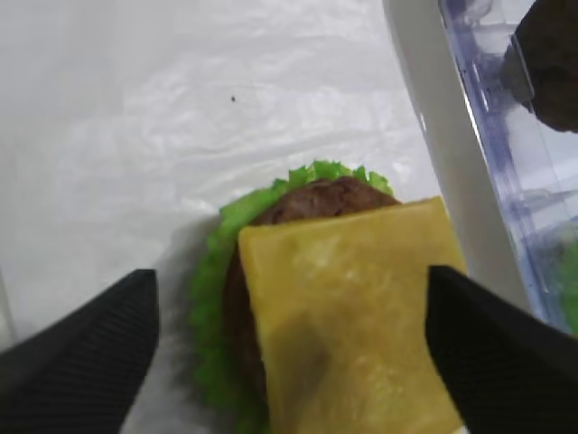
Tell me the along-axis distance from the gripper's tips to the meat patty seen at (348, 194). The meat patty seen at (348, 194): 5.2cm.
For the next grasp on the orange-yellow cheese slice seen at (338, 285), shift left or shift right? right
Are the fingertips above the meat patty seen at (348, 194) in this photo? No.
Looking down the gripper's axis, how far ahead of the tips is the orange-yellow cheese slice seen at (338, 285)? That'd be 2.8cm.
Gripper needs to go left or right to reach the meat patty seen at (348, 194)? Right, I think.
